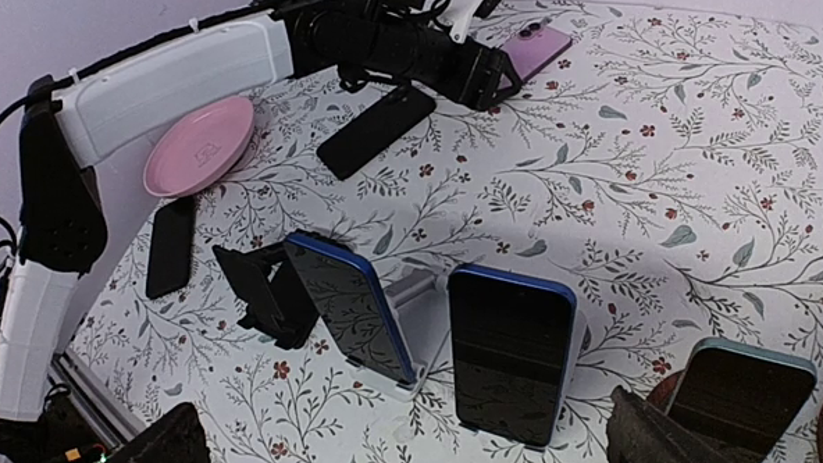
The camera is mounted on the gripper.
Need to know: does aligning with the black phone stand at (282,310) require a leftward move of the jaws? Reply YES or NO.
YES
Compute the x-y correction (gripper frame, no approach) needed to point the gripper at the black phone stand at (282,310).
10cm to the left, 17cm down
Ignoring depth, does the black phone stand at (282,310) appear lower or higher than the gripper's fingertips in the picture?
higher
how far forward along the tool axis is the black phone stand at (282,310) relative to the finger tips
25cm
